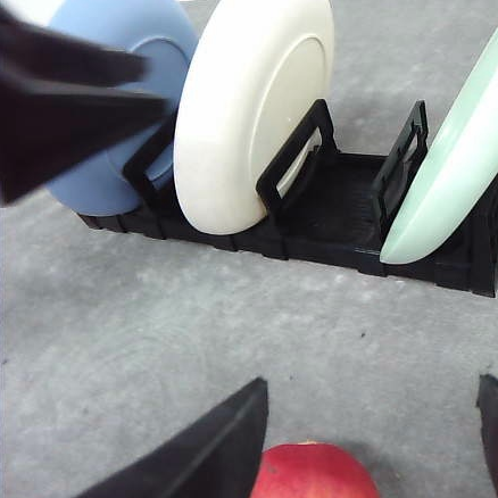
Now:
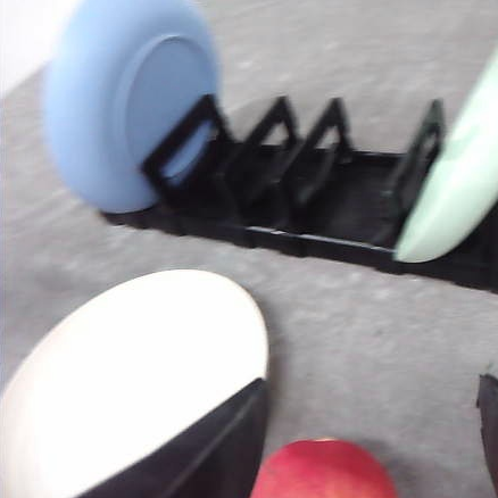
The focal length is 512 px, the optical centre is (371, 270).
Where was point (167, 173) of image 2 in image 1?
[149, 176]
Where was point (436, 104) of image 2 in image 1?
[419, 106]
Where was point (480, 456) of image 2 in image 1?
[463, 457]
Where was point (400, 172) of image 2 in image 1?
[383, 173]
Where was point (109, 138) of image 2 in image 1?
hidden
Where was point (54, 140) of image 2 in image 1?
hidden
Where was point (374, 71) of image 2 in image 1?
[358, 73]
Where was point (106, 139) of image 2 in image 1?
hidden
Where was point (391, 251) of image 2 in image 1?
[374, 253]
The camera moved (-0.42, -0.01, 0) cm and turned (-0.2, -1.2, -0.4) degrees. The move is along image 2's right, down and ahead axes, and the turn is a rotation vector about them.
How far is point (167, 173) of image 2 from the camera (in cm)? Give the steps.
Same point in image 1: (149, 176)
Lens distortion: small
Corrected for the turn = (149, 176) rotated by (0.2, 1.2, 0.4) degrees = (162, 173)
Disparity in x = 162 - 167 = -5 px, too small to triangulate
Estimated depth ≈ 45.6 cm
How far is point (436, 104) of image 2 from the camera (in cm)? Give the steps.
Same point in image 1: (419, 106)
Lens distortion: small
Corrected for the turn = (419, 106) rotated by (0.2, 1.2, 0.4) degrees = (431, 104)
Disparity in x = 431 - 436 = -5 px, too small to triangulate
Estimated depth ≈ 38.1 cm
